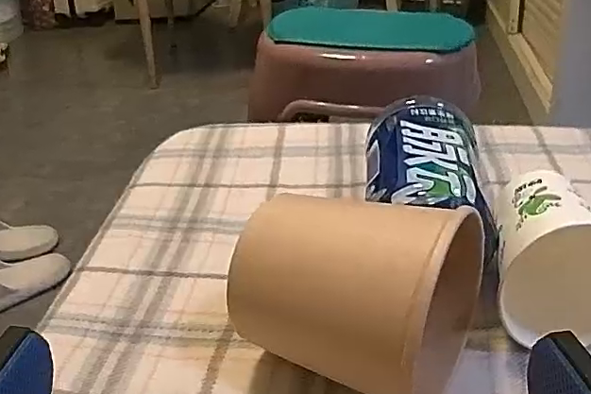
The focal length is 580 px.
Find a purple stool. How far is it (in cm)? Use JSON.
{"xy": [367, 66], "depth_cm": 77.0}
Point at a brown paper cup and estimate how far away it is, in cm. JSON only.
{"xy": [358, 298], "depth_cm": 20.5}
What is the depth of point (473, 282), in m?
0.260
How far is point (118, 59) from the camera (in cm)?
222.7
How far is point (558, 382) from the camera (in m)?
0.095
